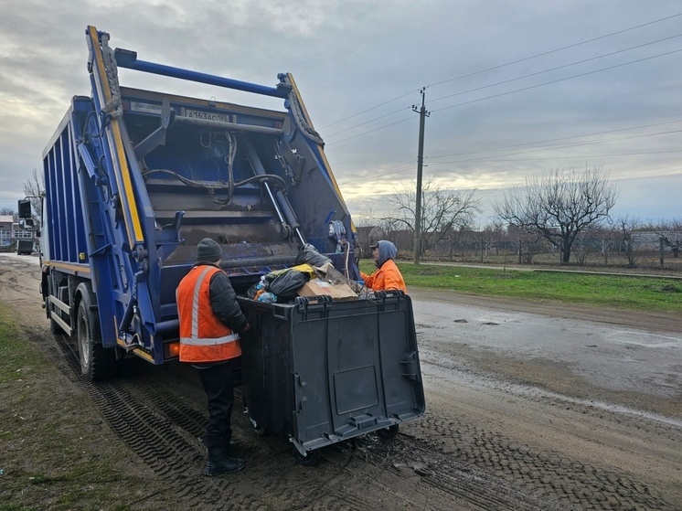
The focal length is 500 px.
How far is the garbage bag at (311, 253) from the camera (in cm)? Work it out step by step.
Opposite edges: (296, 256), (331, 261)
Actual size: about 30.6 cm
Size in pixels = sqrt((331 - 296)^2 + (261 - 256)^2) = 35 px
Depth = focal length * actual size / size in pixels = 500 * 30.6 / 35 = 437.1 cm
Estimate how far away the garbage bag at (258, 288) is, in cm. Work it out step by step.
Opposite edges: (247, 296), (266, 279)
Actual size: about 19.3 cm
Size in pixels = sqrt((266 - 247)^2 + (296 - 279)^2) = 25 px
Depth = focal length * actual size / size in pixels = 500 * 19.3 / 25 = 386.0 cm
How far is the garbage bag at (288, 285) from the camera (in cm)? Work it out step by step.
Opposite edges: (305, 272), (278, 302)
Actual size: about 29.0 cm
Size in pixels = sqrt((305 - 278)^2 + (302 - 272)^2) = 40 px
Depth = focal length * actual size / size in pixels = 500 * 29.0 / 40 = 362.5 cm
